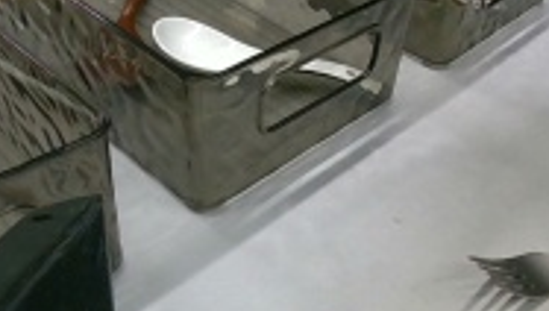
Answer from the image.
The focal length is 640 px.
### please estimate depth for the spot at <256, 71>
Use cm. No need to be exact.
Somewhere near 27 centimetres.

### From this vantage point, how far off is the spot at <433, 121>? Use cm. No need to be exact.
36 centimetres from the camera.

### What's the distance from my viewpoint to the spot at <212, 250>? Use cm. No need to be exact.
I'd estimate 28 centimetres.

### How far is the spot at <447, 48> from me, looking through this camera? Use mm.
It's about 398 millimetres away.

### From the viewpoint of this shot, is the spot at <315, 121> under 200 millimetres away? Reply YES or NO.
NO

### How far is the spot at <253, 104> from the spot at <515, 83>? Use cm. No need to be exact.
Roughly 20 centimetres.

